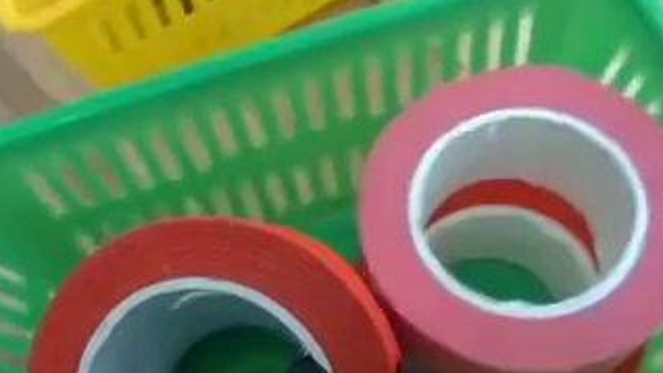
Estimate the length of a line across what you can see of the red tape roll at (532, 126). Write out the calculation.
Real size ≈ 5.4 cm
Edge pixels: (409, 111), (640, 342)
Size in pixels = √((640 - 409)² + (342 - 111)²) = 327 px
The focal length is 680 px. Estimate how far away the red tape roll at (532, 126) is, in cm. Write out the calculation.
Distance = focal length · real size / size in pixels = 680 · 5.4 / 327 = 11.2 cm
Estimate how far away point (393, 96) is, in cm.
15.1
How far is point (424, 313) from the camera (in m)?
0.105
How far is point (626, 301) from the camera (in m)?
0.104
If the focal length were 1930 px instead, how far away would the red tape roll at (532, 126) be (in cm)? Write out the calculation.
Distance = focal length · real size / size in pixels = 1930 · 5.4 / 327 = 31.9 cm
